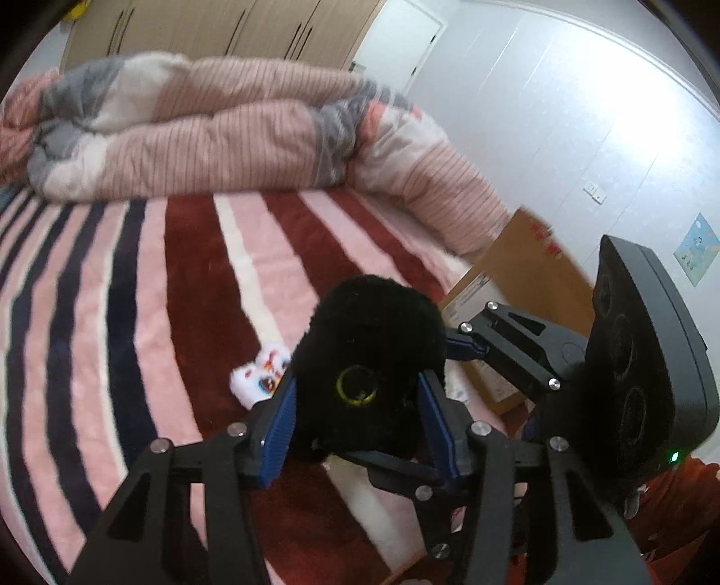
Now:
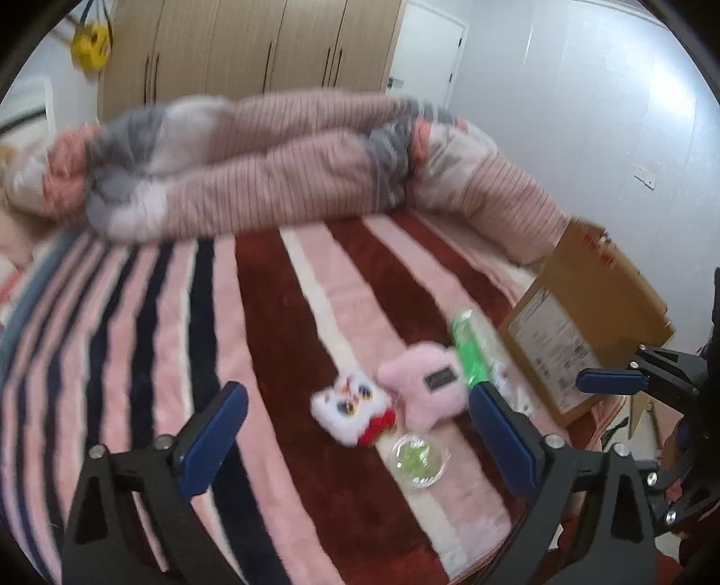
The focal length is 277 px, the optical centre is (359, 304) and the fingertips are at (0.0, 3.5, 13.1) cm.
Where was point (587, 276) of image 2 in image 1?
[531, 264]
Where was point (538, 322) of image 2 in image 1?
[474, 307]
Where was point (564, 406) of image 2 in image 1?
[498, 394]
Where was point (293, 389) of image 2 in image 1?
[212, 362]
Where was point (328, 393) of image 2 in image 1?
[249, 368]
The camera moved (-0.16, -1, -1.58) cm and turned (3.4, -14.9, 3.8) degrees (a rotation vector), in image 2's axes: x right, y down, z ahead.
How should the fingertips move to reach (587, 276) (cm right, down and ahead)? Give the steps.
Match in image 1: (531, 264)
Lens distortion: too large to triangulate
Estimated depth ~ 18.9 cm
Right of the camera ~ 21.0 cm
Down from the camera ~ -2.6 cm
Offset = (right, down, depth) - fingertips = (21.0, -2.6, 18.9) - (0.0, 3.5, 13.1) = (21.0, -6.1, 5.8) cm
Between the fingers? no
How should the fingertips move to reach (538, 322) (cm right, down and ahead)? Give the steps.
Match in image 1: (474, 307)
Lens distortion: too large to triangulate
Estimated depth ~ 25.5 cm
Right of the camera ~ 19.5 cm
Down from the camera ~ 1.9 cm
Offset = (right, down, depth) - fingertips = (19.5, 1.9, 25.5) - (0.0, 3.5, 13.1) = (19.5, -1.6, 12.4) cm
Between the fingers? no
